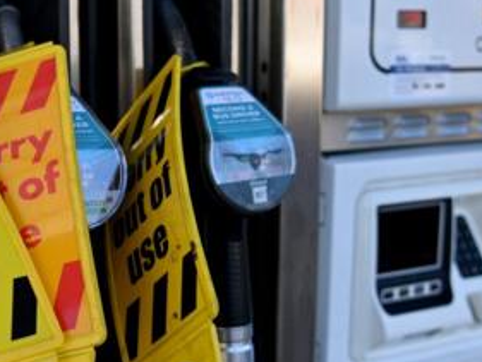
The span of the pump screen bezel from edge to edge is 0.09 metres.
